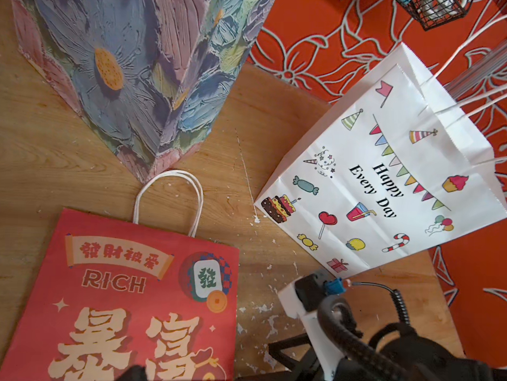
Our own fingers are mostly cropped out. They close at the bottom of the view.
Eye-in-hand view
lateral correction for the bag @ (383, 185) = right
the bag @ (383, 185) ahead of fingertips along the gripper's axis = 27.0cm
